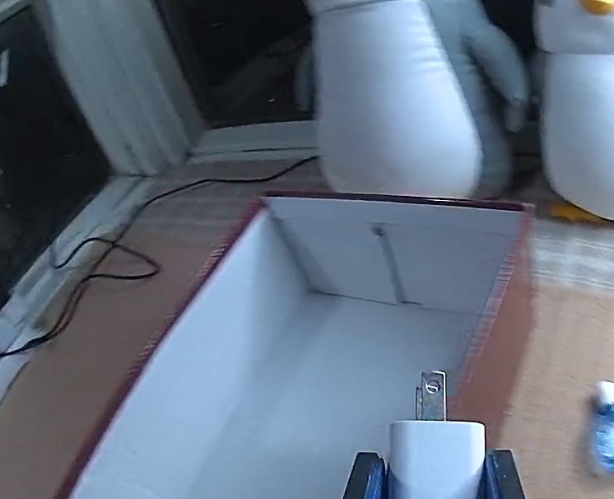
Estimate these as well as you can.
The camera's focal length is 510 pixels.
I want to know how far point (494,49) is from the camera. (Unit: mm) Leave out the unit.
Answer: 359
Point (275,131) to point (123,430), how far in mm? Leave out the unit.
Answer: 473
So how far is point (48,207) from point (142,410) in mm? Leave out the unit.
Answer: 498
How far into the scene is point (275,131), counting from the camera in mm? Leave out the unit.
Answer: 665
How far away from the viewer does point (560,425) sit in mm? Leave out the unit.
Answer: 261
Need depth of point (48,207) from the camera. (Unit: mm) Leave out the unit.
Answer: 667
